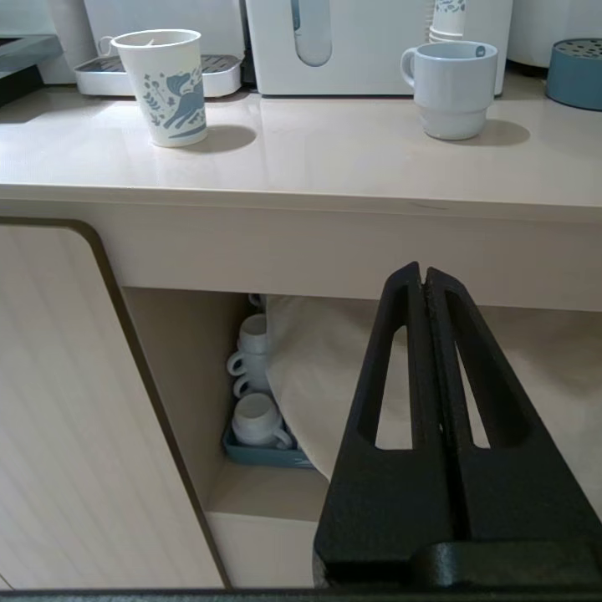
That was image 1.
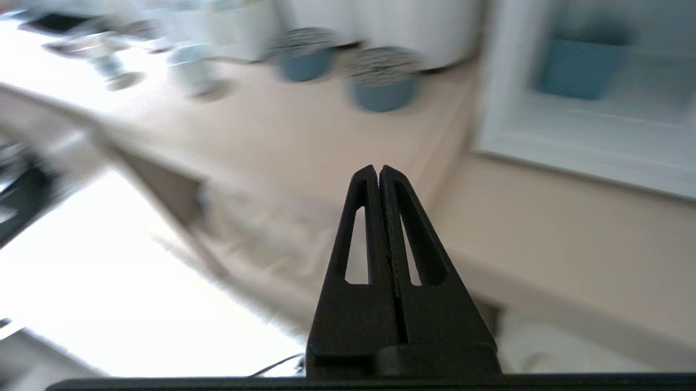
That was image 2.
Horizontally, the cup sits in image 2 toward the left.
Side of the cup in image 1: right.
